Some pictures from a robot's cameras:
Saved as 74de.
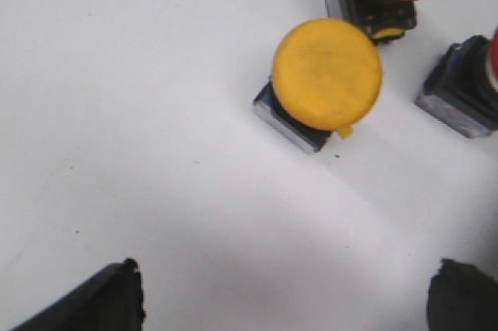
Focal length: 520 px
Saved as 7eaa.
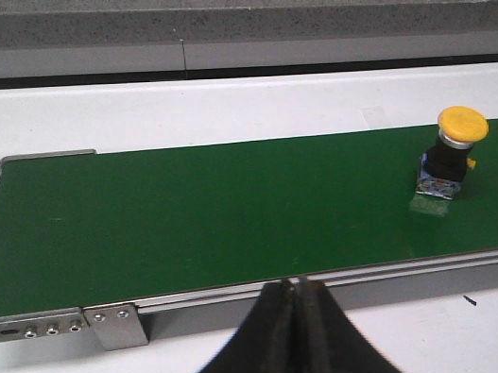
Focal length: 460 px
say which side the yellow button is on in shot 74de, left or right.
Right
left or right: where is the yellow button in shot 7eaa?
Right
